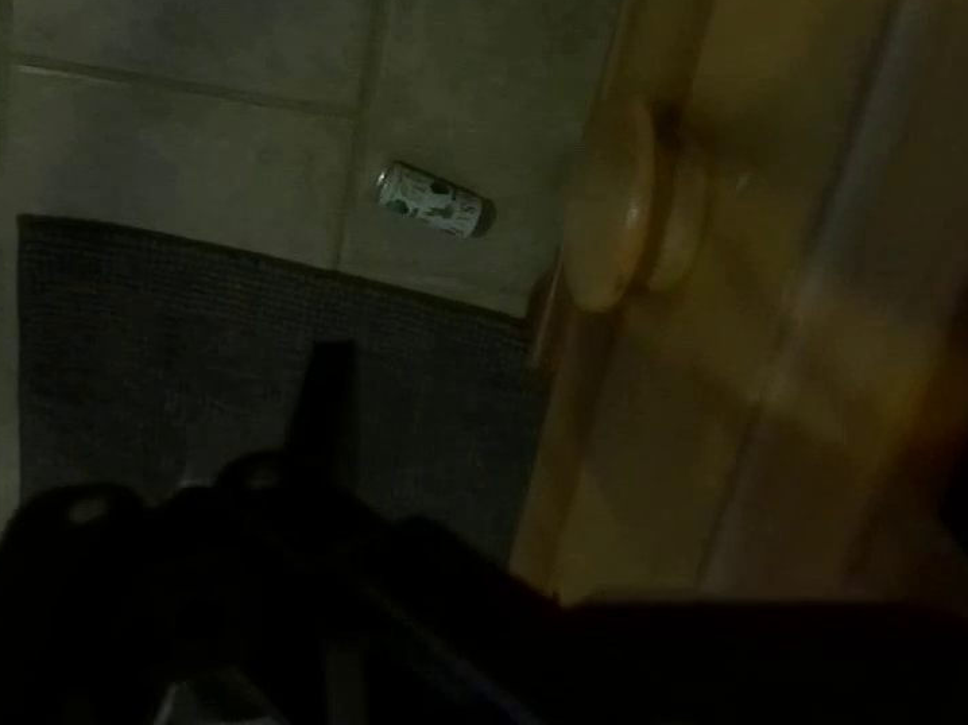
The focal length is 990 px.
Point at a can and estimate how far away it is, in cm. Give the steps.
Location: (413, 190)
Edge pixels: (376, 178), (490, 223)
Size in the image = sqrt((490 - 376)^2 + (223 - 178)^2) = 123 px
Physical size ≈ 12.1 cm
Depth = focal length * physical size / size in the image = 990 * 12.1 / 123 = 97.4 cm
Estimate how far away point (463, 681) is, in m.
0.079
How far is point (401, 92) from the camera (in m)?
0.901
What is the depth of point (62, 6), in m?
0.844
